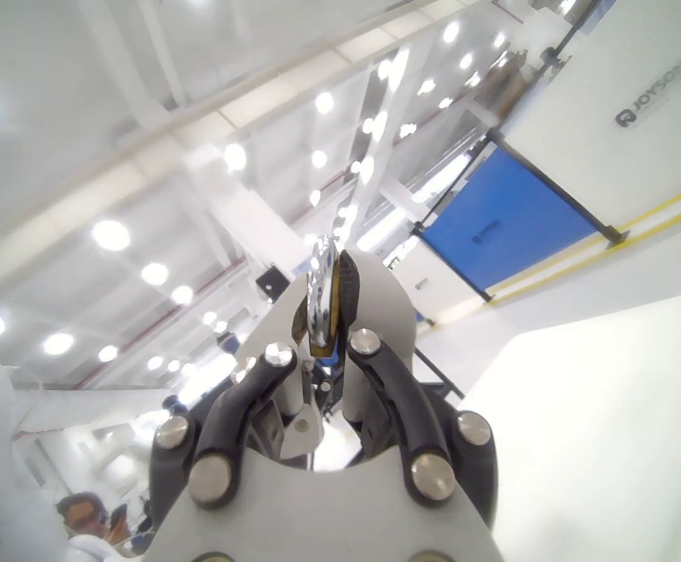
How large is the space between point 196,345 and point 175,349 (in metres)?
0.518

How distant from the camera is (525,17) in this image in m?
5.550

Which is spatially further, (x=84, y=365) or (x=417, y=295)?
(x=84, y=365)

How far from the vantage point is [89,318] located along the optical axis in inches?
173.21

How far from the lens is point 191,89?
323.0 centimetres

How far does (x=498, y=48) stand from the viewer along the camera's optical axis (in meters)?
6.015

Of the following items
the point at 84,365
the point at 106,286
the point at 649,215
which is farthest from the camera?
the point at 84,365

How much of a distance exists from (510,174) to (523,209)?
316 millimetres

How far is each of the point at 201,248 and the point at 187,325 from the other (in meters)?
2.246

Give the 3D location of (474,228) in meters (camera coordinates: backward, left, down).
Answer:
(-2.825, -1.269, -0.498)

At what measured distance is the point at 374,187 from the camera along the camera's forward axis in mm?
6297

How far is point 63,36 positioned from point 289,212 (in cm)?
395.3

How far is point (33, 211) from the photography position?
8.666 ft

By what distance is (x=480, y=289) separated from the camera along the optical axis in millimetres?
3159

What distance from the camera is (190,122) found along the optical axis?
3146 millimetres

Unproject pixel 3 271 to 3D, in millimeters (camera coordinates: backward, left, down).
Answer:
(-2461, 3157, -88)

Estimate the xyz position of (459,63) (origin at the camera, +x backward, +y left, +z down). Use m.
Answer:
(-5.631, -2.337, -4.260)

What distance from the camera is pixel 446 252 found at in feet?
10.632

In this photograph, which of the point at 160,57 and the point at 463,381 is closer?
the point at 463,381

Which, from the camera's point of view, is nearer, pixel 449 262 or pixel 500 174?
pixel 500 174

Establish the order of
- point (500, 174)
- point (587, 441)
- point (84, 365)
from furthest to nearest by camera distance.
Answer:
point (84, 365), point (500, 174), point (587, 441)

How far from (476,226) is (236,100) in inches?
117.55

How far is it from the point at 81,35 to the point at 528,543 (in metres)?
3.897
